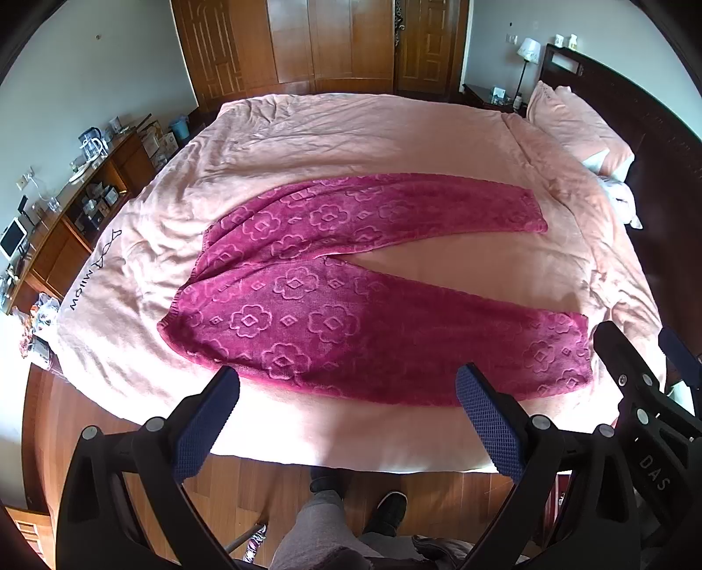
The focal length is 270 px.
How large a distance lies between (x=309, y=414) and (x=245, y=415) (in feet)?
0.434

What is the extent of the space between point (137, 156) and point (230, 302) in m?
2.342

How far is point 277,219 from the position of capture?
0.645 meters

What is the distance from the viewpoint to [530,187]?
2.713 ft

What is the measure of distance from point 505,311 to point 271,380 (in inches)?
19.64

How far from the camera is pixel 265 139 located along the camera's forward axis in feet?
3.375

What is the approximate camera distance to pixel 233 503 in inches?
31.50

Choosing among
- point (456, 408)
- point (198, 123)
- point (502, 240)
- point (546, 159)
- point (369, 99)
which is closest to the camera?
point (456, 408)

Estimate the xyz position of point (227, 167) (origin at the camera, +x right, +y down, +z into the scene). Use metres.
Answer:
(-0.462, -0.476, 0.893)

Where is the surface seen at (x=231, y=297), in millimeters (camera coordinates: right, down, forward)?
(-258, 14, 566)

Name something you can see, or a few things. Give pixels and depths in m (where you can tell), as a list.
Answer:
- pink bed (351,132): 1.025 m
- wooden desk (75,219)

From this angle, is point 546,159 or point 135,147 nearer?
point 546,159

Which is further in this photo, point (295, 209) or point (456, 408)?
point (295, 209)

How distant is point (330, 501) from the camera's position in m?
0.688

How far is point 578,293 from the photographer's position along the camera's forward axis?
0.551 meters

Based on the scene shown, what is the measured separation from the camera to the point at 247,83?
233.7cm

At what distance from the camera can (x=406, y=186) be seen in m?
0.670

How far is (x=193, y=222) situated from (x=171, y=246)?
99mm
